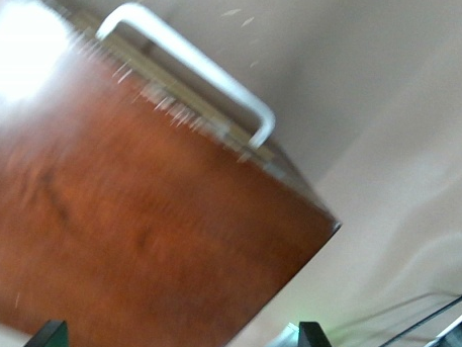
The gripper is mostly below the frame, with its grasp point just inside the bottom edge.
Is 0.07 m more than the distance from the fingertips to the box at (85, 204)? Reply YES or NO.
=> NO
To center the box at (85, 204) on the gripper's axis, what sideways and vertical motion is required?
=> 0.088 m to the left, then 0.036 m up
